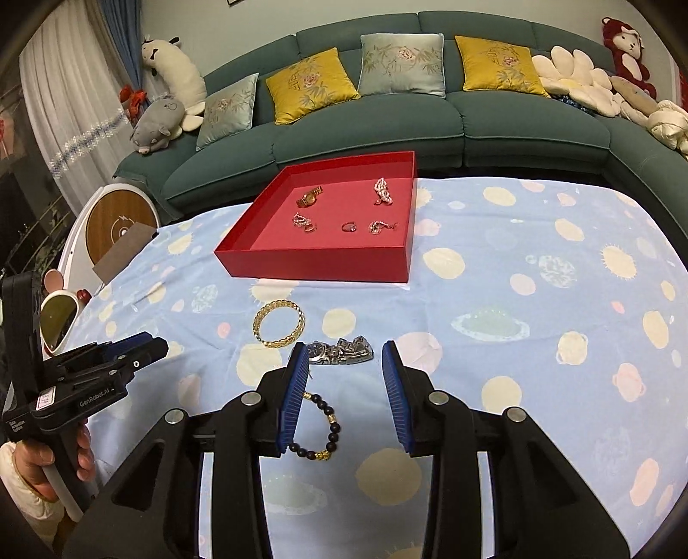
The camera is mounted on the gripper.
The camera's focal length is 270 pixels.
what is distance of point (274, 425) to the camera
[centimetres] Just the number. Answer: 6.6
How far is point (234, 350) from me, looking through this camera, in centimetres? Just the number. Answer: 26.2
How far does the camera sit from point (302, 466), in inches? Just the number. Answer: 6.6
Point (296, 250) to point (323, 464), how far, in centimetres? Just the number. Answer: 20.4
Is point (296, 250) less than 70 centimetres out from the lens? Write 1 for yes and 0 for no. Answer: 1
